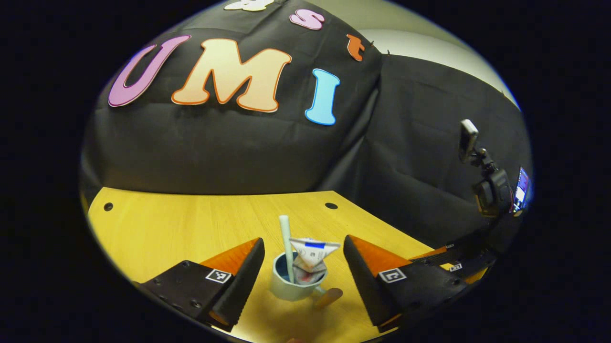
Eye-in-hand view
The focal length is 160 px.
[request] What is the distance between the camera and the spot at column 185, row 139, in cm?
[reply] 34.0 cm
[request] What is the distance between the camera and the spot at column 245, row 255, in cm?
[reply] 10.1 cm
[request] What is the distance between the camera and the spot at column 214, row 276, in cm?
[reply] 5.8 cm
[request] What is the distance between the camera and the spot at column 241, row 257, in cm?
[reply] 9.6 cm
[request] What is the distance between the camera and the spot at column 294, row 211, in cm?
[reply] 52.9 cm
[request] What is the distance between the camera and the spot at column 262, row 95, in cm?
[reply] 42.2 cm
